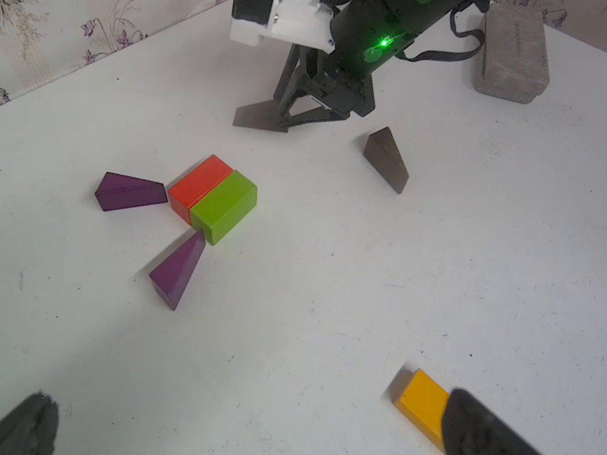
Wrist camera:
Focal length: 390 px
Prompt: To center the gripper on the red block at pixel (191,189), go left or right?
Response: Left

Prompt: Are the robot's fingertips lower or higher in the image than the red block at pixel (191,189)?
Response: Lower

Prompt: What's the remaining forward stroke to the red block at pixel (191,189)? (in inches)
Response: 10.4 in

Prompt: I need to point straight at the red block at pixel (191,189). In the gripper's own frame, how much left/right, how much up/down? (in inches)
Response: Left: 2.1 in and down: 3.0 in

